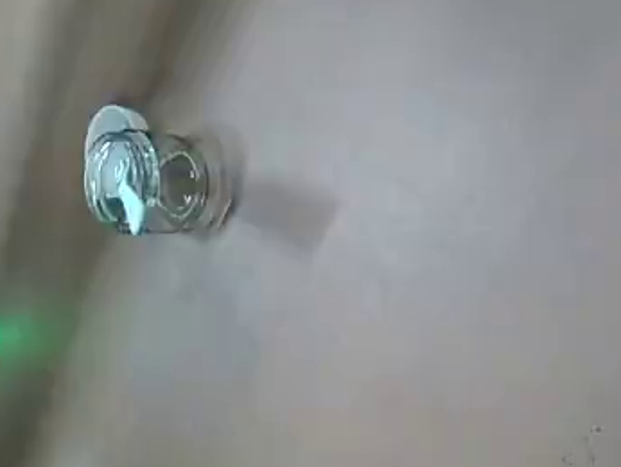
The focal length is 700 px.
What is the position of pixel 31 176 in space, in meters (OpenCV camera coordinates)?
(-0.303, -0.061, 0.814)

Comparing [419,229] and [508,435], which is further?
[419,229]

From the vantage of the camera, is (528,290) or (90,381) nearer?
(528,290)

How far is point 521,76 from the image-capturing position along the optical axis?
399 mm

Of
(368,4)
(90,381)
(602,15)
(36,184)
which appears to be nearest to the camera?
(602,15)

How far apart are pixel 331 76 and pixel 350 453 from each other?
0.270 meters

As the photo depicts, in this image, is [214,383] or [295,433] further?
[214,383]

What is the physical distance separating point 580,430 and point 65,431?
1.909 ft

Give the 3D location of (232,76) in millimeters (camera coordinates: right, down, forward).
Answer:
(-61, -126, 580)

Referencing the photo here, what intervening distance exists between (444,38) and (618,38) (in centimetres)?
11.3

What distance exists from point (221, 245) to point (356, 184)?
15.3cm

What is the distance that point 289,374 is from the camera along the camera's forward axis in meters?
0.534

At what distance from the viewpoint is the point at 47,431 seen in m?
0.798

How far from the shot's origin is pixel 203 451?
23.87 inches

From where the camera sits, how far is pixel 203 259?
605 mm

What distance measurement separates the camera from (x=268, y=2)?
550 millimetres

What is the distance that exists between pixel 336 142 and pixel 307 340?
14.7cm

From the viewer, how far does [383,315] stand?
0.471 metres

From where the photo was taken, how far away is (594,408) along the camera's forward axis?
36.5 cm

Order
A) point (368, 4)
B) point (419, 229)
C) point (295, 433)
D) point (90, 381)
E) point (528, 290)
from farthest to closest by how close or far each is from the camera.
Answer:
1. point (90, 381)
2. point (295, 433)
3. point (368, 4)
4. point (419, 229)
5. point (528, 290)

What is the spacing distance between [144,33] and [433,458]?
45.7cm

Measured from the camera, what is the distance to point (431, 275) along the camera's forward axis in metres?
0.443

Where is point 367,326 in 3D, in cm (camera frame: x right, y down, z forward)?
(4.0, 6.4, 48.0)
